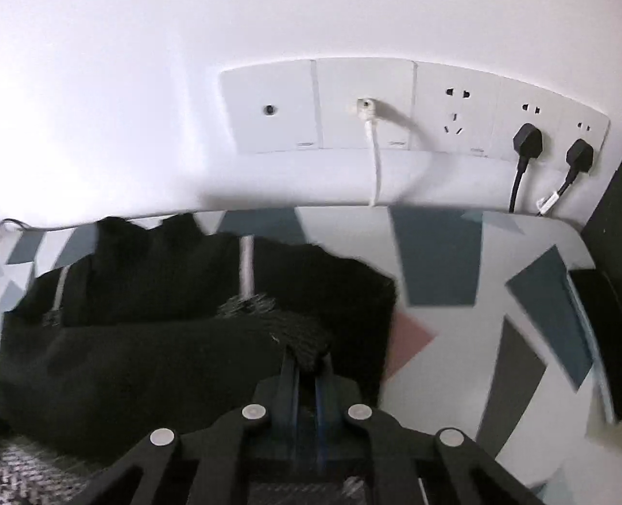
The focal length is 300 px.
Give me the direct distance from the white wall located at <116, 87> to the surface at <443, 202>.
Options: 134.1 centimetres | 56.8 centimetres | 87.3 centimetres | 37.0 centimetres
37.0 centimetres
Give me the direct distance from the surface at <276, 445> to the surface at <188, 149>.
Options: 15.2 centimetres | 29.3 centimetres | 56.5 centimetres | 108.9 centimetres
29.3 centimetres
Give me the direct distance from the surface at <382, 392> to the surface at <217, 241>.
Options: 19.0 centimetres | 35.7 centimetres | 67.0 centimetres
19.0 centimetres
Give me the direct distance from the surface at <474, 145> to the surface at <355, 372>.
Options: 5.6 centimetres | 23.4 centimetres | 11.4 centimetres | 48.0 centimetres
23.4 centimetres
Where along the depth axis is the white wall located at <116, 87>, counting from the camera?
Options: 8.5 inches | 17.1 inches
8.5 inches
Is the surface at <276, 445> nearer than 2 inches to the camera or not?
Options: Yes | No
No
